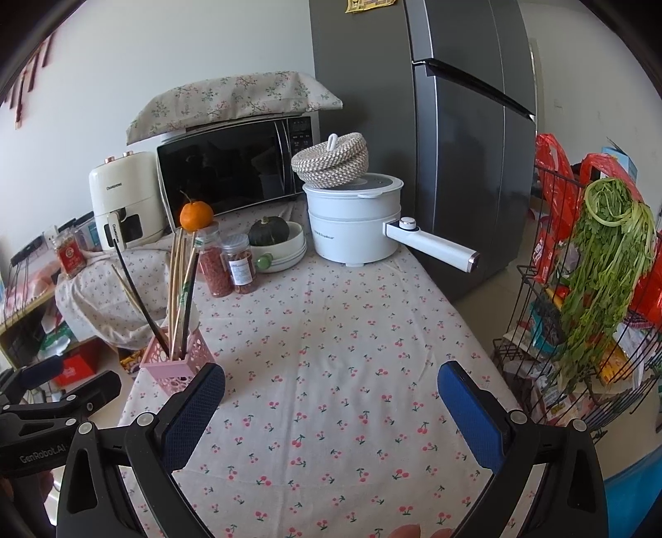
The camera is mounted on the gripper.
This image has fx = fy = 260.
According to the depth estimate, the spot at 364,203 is 48.3 centimeters from the camera.
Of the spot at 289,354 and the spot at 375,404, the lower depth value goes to the spot at 375,404.
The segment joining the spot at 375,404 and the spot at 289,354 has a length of 15.4 centimeters.
